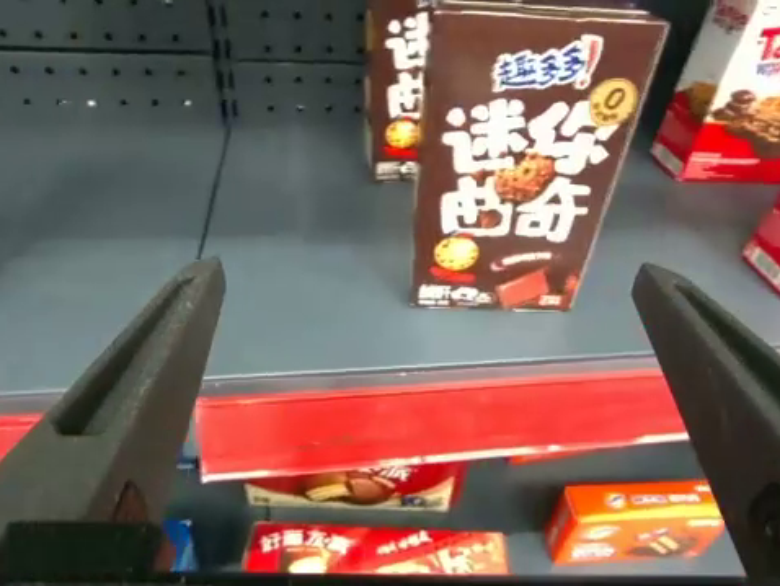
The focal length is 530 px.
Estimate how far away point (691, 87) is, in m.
0.398
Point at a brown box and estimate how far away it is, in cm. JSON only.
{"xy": [537, 69], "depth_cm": 20.2}
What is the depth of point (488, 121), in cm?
21.5
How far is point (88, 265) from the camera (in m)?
0.295
